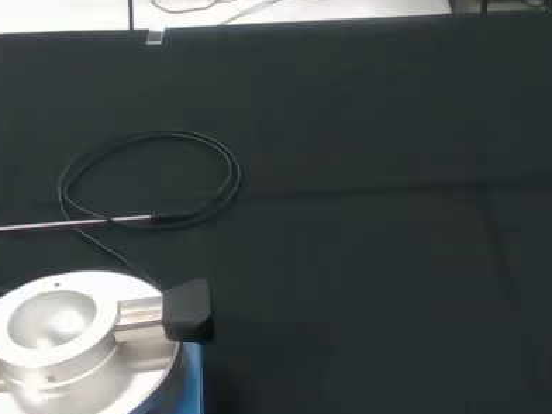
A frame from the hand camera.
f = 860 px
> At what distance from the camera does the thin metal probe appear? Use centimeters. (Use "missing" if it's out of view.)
79.0 cm
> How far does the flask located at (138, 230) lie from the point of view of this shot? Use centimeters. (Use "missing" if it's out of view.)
missing
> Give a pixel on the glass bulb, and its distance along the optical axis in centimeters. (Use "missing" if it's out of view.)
missing
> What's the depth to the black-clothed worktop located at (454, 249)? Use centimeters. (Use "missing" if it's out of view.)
72.1 cm
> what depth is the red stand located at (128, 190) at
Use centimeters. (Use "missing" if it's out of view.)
missing
